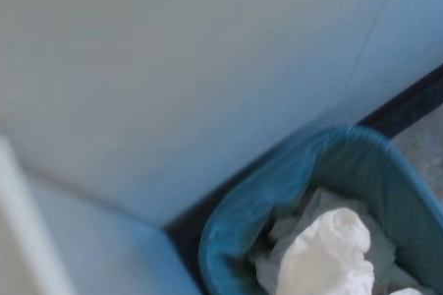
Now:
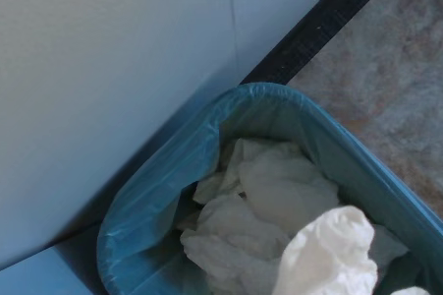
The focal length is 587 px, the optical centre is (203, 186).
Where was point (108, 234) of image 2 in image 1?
[213, 227]
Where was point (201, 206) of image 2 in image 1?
[274, 244]
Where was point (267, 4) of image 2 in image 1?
[375, 70]
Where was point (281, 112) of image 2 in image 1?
[365, 162]
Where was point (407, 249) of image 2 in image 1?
out of view
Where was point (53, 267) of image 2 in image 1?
[165, 244]
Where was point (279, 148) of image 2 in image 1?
[350, 204]
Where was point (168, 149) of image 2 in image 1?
[272, 170]
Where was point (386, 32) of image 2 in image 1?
out of view
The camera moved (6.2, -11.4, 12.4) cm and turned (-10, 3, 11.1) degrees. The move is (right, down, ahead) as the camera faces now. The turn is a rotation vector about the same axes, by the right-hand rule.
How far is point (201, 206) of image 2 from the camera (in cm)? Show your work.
Match in image 1: (274, 244)
Lens distortion: small
Without the rotation = (274, 244) rotated by (10, -3, -11.1) degrees = (243, 130)
Disparity in y = 130 - 206 = -76 px
Pixels from centre = 130 - 186 = -56 px
Depth = (focal length × move down - pixels from centre × move ahead) / disparity = (587 × (-11.4) - (-56) × 12.4) / (-76) = (-6691.8 - (-694.4)) / (-76) = -5997.4 / (-76) = 78.9 cm
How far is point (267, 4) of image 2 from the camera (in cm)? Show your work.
Match in image 1: (375, 70)
Lens distortion: small
Without the rotation = (375, 70) rotated by (10, -3, -11.1) degrees = (314, -69)
Disparity in y = -69 - 4 = -73 px
Pixels from centre = -69 - 186 = -255 px
Depth = (focal length × move down - pixels from centre × move ahead) / disparity = (587 × (-11.4) - (-255) × 12.4) / (-73) = (-6691.8 - (-3162)) / (-73) = -3529.8 / (-73) = 48.4 cm
